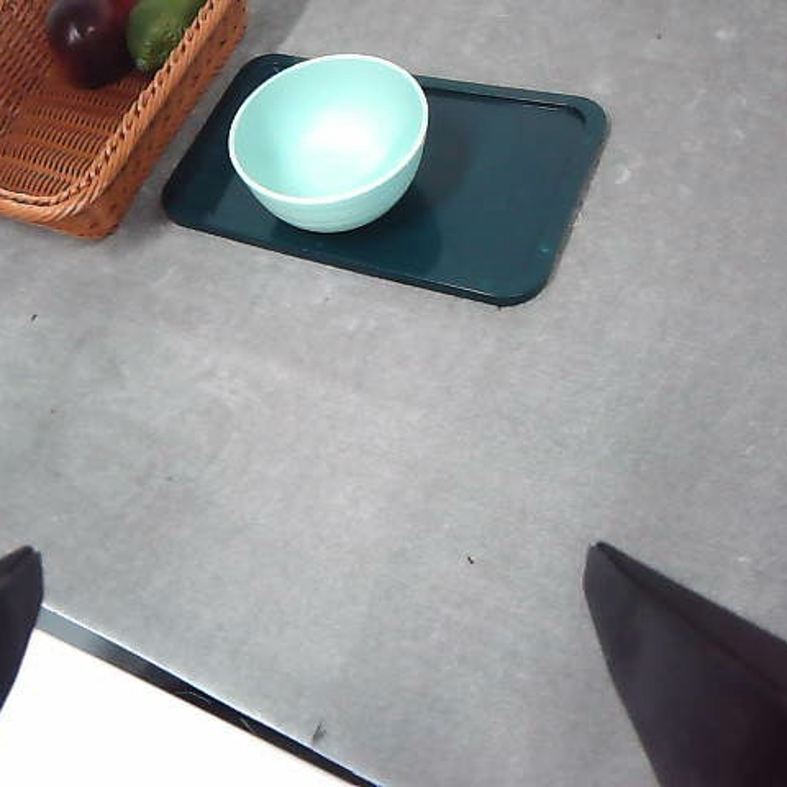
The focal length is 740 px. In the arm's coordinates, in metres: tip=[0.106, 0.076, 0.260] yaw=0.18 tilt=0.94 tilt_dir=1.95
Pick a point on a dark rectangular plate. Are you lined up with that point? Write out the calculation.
Dark rectangular plate: pixel (476, 230)
Where the gripper would land if lowered straight down: (450, 742)
Offset right in the picture ~ 0.041 m
Offset up in the picture ~ 0.279 m
Picture right, in the arm's axes = (cos(yaw), sin(yaw)) = (cos(0.18), sin(0.18)) = (0.984, 0.179)
Picture up, in the arm's axes = (-sin(yaw), cos(yaw)) = (-0.179, 0.984)
Move = offset right * picture right + offset up * picture up = 0.041 * (0.984, 0.179) + 0.279 * (-0.179, 0.984) = (-0.010, 0.282) m
Target = tip + move = (0.106, 0.076) + (-0.010, 0.282) = (0.096, 0.358) m
Length of the move = sqrt((-0.010)**2 + 0.282**2) = 0.282 m
Lined up (within 0.02 m)? 0.282 >= 0.02, so no
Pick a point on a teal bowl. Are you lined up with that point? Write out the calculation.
Teal bowl: pixel (327, 138)
Where the gripper would land if lowered straight down: (450, 742)
Offset right in the picture ~ -0.047 m
Offset up in the picture ~ 0.355 m
Picture right, in the arm's axes = (cos(yaw), sin(yaw)) = (cos(0.18), sin(0.18)) = (0.984, 0.179)
Picture up, in the arm's axes = (-sin(yaw), cos(yaw)) = (-0.179, 0.984)
Move = offset right * picture right + offset up * picture up = -0.047 * (0.984, 0.179) + 0.355 * (-0.179, 0.984) = (-0.110, 0.341) m
Target = tip + move = (0.106, 0.076) + (-0.110, 0.341) = (-0.004, 0.417) m
Length of the move = sqrt((-0.110)**2 + 0.341**2) = 0.358 m
Lined up (within 0.02 m)? 0.358 >= 0.02, so no
